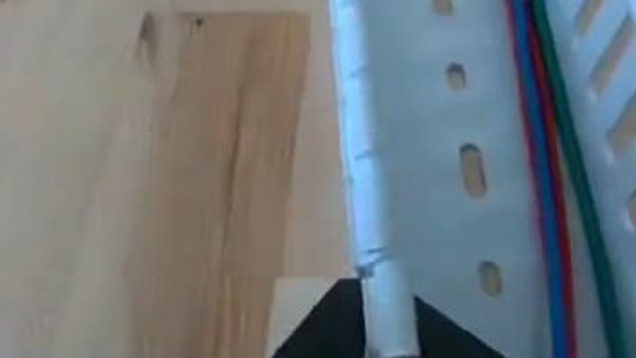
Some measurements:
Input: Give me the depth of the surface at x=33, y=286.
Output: 14.2 cm
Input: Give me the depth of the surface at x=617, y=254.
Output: 12.6 cm
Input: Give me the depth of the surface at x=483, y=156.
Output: 13.9 cm
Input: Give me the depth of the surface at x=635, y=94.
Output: 12.7 cm
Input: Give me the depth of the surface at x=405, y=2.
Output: 15.7 cm
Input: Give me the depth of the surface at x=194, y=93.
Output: 15.9 cm
